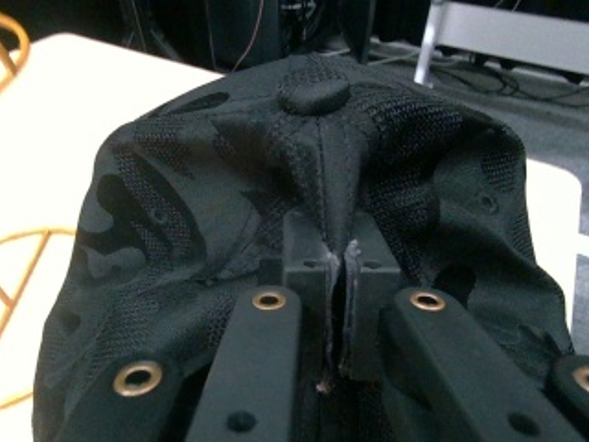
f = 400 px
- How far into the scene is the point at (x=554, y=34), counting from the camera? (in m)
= 1.36
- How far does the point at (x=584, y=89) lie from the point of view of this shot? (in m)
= 1.83
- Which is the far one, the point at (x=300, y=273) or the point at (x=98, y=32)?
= point at (x=98, y=32)
